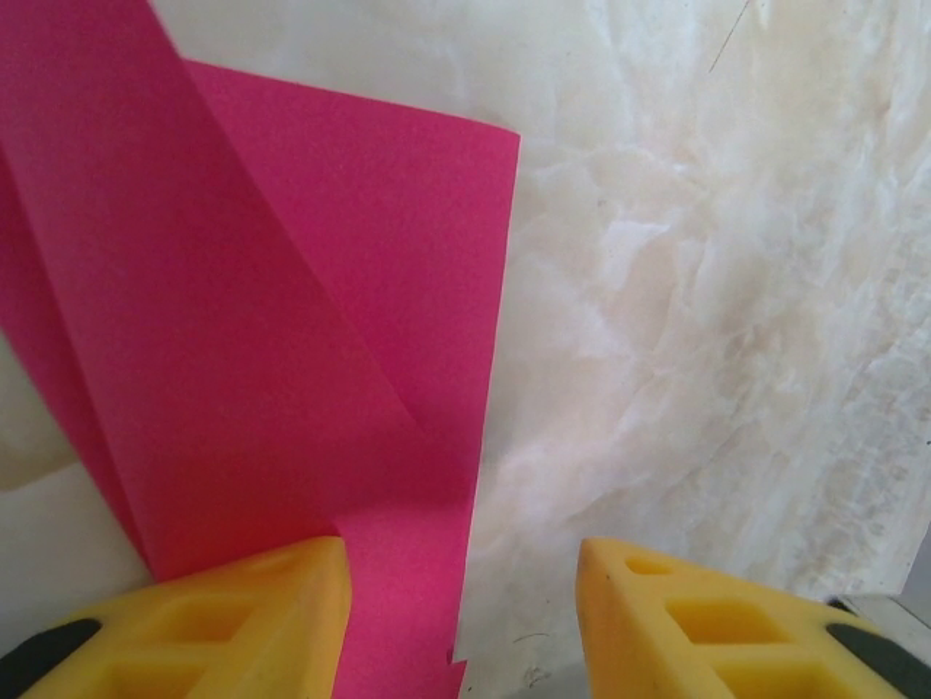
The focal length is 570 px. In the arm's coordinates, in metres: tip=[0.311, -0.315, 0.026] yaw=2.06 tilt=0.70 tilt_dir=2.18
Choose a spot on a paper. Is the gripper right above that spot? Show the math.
Paper: at (280, 382)
Going straight down, the gripper lands at: (427, 534)
Offset right in the picture ≈ -0.022 m
Offset up in the picture ≈ 0.035 m
Picture right, in the arm's axes = (cos(yaw), sin(yaw)) = (cos(2.06), sin(2.06)) = (-0.470, 0.883)
Picture up, in the arm's axes = (-sin(yaw), cos(yaw)) = (-0.883, -0.470)
Move = offset right × picture right + offset up × picture up = -0.022 × (-0.470, 0.883) + 0.035 × (-0.883, -0.470) = (-0.021, -0.036) m
New position = tip + move = (0.311, -0.315) + (-0.021, -0.036) = (0.290, -0.351) m
Length of the move = √((-0.021)² + (-0.036)²) = 0.042 m
Lined up (within 0.02 m)? 0.042 ≥ 0.02, so no
